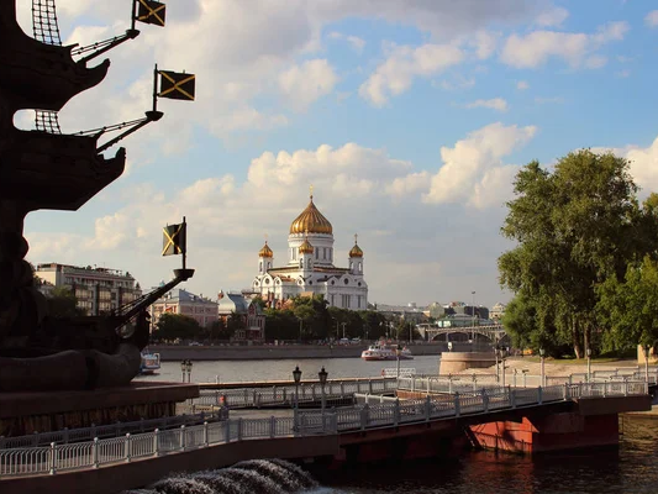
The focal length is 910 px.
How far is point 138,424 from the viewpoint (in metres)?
27.0

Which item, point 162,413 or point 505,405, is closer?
point 162,413

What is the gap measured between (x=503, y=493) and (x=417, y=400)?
21.8ft

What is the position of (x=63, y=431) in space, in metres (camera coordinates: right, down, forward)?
(-6.88, 4.79, 23.73)

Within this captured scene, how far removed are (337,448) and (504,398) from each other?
10.0 meters

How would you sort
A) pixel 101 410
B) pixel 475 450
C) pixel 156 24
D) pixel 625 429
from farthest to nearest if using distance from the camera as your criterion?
pixel 625 429
pixel 475 450
pixel 156 24
pixel 101 410

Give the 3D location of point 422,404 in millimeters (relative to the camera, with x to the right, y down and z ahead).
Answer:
(3599, 6036, 34890)

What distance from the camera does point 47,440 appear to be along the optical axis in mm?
23998

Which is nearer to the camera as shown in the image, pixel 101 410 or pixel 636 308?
pixel 101 410

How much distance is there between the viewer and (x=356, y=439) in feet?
106

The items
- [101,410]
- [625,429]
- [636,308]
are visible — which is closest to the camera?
[101,410]

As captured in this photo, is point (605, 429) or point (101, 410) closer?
point (101, 410)

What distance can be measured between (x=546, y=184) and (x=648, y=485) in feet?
144

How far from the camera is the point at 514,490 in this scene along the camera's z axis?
31225 mm

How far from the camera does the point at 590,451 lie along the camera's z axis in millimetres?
39249

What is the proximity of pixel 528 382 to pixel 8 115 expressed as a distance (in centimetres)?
3041

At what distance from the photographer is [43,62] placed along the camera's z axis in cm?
2971

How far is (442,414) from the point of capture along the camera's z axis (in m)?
35.3

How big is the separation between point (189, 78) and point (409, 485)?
1654 cm

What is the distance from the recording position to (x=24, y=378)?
25656 millimetres

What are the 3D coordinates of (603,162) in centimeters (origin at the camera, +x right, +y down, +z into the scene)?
(2177, -672, 7207)

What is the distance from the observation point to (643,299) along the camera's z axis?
206 ft

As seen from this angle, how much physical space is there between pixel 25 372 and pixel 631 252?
54718mm
